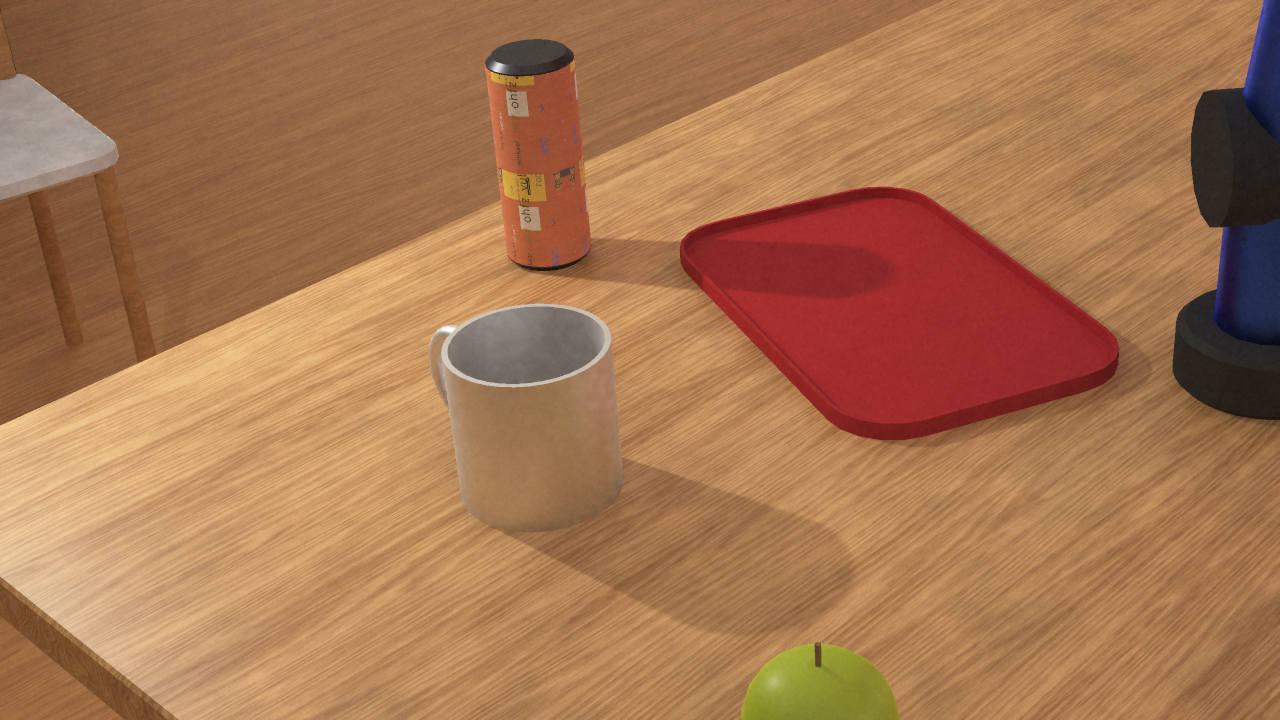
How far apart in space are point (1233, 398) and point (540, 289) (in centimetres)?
40.9

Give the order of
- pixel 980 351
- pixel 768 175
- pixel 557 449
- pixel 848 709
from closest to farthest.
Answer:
pixel 848 709, pixel 557 449, pixel 980 351, pixel 768 175

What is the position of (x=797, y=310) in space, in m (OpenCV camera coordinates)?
(0.091, -0.029, 1.044)

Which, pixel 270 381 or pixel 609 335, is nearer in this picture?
pixel 609 335

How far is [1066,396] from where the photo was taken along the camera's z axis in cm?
94.7

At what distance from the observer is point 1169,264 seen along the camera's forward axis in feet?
3.506

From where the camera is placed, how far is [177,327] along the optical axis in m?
2.974

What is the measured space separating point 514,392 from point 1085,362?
12.89 inches

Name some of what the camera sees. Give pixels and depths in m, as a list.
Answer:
- can (539, 153): 1.074 m

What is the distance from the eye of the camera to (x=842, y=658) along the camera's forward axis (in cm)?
69.0

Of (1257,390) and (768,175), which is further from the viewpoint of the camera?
(768,175)

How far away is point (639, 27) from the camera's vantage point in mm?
4104

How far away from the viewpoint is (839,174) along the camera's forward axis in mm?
1213

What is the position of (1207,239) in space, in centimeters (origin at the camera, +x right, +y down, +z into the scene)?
(34.3, -7.3, 109.3)

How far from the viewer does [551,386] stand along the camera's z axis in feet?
2.741

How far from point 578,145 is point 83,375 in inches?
77.14

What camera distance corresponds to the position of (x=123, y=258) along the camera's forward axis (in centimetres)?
251.7

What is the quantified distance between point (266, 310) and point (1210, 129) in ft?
1.821
